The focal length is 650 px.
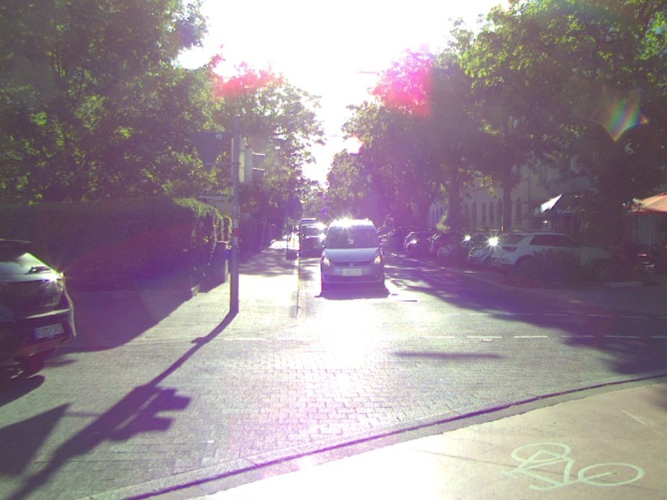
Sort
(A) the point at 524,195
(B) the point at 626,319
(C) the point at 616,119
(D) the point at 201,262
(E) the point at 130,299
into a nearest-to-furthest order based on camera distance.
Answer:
(B) the point at 626,319 < (E) the point at 130,299 < (D) the point at 201,262 < (C) the point at 616,119 < (A) the point at 524,195

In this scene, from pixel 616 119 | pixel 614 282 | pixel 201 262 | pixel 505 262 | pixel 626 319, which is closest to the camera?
pixel 626 319

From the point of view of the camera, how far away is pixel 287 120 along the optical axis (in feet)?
166

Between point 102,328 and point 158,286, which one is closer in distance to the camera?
point 102,328

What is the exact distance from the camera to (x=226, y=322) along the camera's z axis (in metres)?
10.9

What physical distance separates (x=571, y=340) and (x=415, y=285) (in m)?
8.44

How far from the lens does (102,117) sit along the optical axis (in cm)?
1828

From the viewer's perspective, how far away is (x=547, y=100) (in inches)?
793

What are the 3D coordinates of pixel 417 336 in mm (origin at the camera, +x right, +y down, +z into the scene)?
(1192, 1178, 9357)

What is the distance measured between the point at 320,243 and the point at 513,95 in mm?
7680

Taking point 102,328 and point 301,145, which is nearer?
point 102,328

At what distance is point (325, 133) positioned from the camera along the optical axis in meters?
54.1

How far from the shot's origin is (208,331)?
9885 mm

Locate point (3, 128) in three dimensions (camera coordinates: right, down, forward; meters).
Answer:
(-8.26, -2.91, 16.05)

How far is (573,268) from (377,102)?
872 inches

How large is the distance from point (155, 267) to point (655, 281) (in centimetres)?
1379

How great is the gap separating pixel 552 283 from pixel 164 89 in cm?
1184

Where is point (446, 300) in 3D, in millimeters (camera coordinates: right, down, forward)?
(2385, 1023, 13980)

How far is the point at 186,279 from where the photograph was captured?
13407 millimetres

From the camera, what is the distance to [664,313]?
12.6 m

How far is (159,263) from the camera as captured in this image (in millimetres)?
13082

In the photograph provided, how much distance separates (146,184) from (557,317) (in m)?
11.2

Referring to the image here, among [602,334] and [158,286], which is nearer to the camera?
[602,334]
